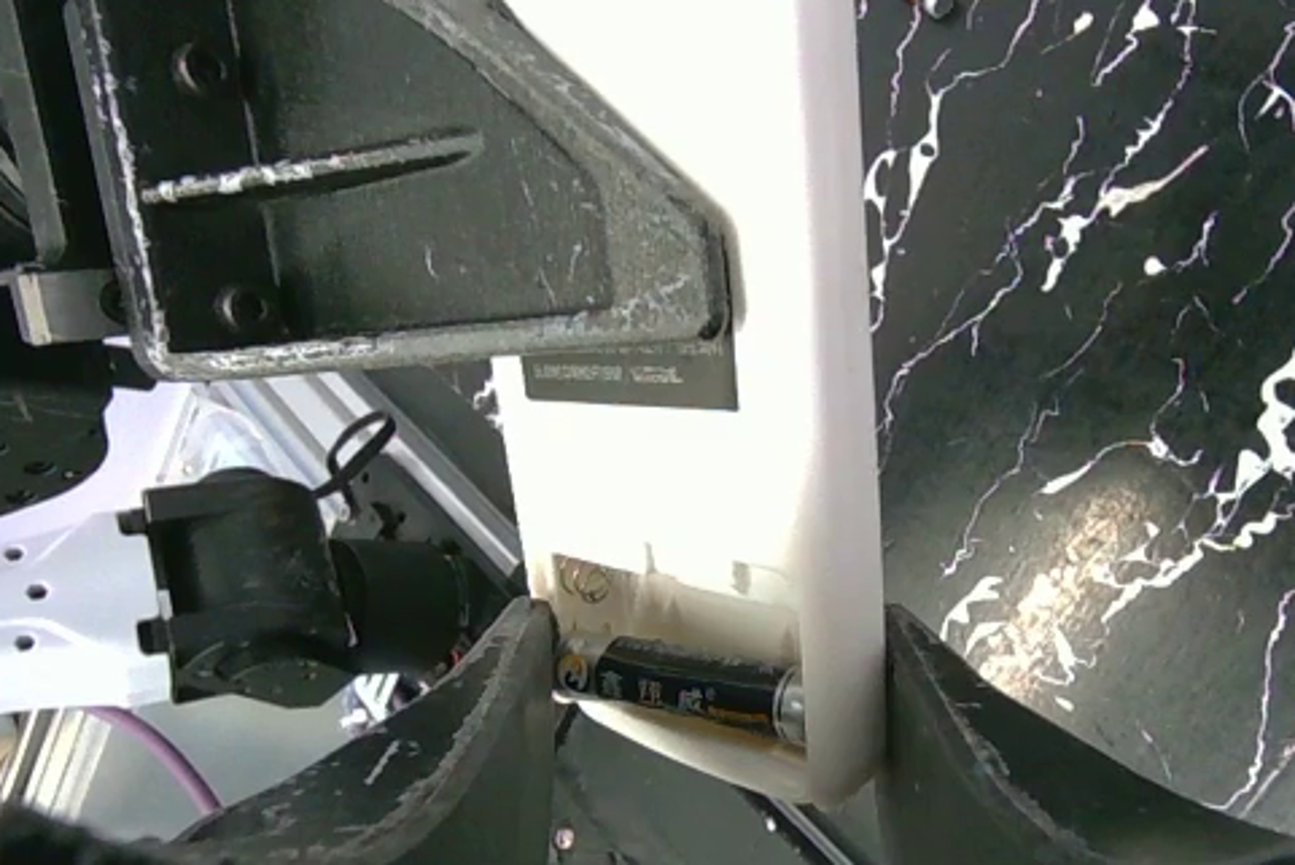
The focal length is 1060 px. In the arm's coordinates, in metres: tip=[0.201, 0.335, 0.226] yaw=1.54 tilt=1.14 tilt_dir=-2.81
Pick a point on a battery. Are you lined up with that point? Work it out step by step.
Battery: pixel (744, 696)
Where the gripper would land if lowered straight down: (727, 631)
Gap right in the image ≈ 0.016 m
Gap up in the image ≈ -0.008 m
Image right, in the arm's axes = (cos(yaw), sin(yaw)) = (cos(1.54), sin(1.54)) = (0.031, 1.000)
Image up, in the arm's axes = (-sin(yaw), cos(yaw)) = (-1.000, 0.031)
Move = gap right × image right + gap up × image up = 0.016 × (0.031, 1.000) + (-0.008) × (-1.000, 0.031) = (0.008, 0.016) m
Target = tip + move = (0.201, 0.335) + (0.008, 0.016) = (0.209, 0.351) m
Length of the move = √(0.008² + 0.016²) = 0.018 m
Lined up (within 0.02 m)? 0.018 < 0.02, so yes
